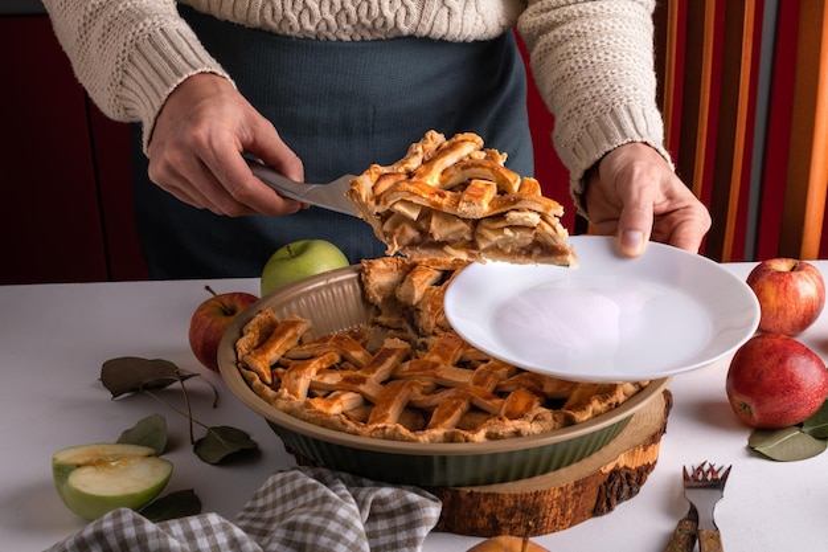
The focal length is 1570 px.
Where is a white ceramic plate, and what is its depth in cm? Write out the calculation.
Position in the image: (603, 313)
Edge pixels: (447, 313), (757, 313)
Size in the image = 757 - 447 = 310 px
True size: about 20.4 cm
Depth = focal length * true size / size in the image = 1570 * 20.4 / 310 = 103.3 cm
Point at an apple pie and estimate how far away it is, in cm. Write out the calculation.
Position in the image: (406, 368)
Edge pixels: (240, 340), (636, 392)
Size in the image = sqrt((636 - 240)^2 + (392 - 340)^2) = 399 px
True size: about 25.3 cm
Depth = focal length * true size / size in the image = 1570 * 25.3 / 399 = 99.6 cm
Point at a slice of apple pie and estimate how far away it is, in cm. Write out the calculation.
Position in the image: (459, 205)
Edge pixels: (351, 182), (568, 234)
Size in the image = sqrt((568 - 351)^2 + (234 - 182)^2) = 223 px
True size: about 13.8 cm
Depth = focal length * true size / size in the image = 1570 * 13.8 / 223 = 97.2 cm
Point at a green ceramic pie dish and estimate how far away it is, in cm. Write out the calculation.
Position in the image: (401, 456)
Edge pixels: (222, 344), (579, 460)
Size in the image = sqrt((579 - 222)^2 + (460 - 344)^2) = 375 px
True size: about 22.0 cm
Depth = focal length * true size / size in the image = 1570 * 22.0 / 375 = 92.1 cm
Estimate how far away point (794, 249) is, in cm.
135.7
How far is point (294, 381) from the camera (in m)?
0.976
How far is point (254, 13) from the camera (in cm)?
122.2
